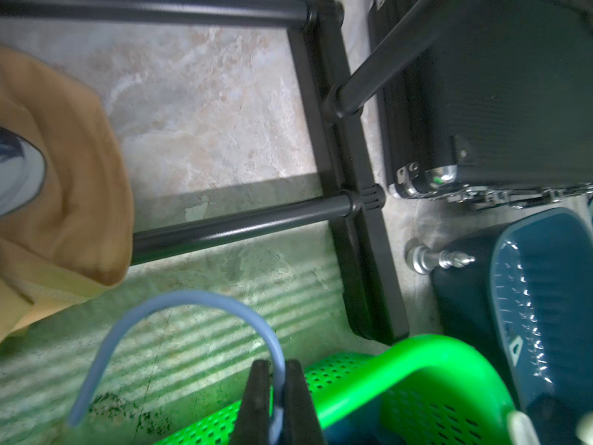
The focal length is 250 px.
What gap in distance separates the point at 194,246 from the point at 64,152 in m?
0.107

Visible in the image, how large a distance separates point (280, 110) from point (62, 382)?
10.04 inches

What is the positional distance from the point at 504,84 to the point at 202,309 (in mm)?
332

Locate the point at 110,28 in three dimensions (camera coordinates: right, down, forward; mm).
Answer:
(-146, -142, 183)

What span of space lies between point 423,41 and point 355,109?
0.066 meters

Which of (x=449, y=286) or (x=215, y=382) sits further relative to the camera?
(x=449, y=286)

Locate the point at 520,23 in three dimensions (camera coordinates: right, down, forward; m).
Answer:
(0.223, -0.187, 0.278)

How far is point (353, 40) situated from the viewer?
0.899 feet

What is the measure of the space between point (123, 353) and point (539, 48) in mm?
465

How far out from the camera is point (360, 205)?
0.211 metres

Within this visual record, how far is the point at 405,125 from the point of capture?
0.243 meters

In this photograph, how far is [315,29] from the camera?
0.222m

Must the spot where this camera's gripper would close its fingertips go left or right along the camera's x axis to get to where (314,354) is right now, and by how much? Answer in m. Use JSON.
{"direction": "right", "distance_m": 0.024}

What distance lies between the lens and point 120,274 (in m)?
0.138

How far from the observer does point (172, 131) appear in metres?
0.195

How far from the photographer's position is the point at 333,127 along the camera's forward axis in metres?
0.221

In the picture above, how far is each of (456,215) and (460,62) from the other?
0.481ft

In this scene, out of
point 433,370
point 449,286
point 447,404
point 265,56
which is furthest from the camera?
point 449,286

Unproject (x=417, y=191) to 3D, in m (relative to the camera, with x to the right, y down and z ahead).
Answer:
(0.110, -0.026, 0.244)

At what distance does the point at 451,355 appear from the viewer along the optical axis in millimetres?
151

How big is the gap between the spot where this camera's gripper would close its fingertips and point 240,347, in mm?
117

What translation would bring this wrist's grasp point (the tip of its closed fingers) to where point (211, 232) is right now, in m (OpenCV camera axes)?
(-0.050, -0.046, 0.072)

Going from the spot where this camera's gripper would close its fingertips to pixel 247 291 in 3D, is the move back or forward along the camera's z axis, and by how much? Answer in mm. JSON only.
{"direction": "forward", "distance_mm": 111}

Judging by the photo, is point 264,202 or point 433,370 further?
point 264,202

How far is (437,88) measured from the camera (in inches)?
8.84

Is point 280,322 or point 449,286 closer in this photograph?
point 280,322

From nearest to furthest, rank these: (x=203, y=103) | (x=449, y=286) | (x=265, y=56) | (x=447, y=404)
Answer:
(x=447, y=404) < (x=203, y=103) < (x=265, y=56) < (x=449, y=286)
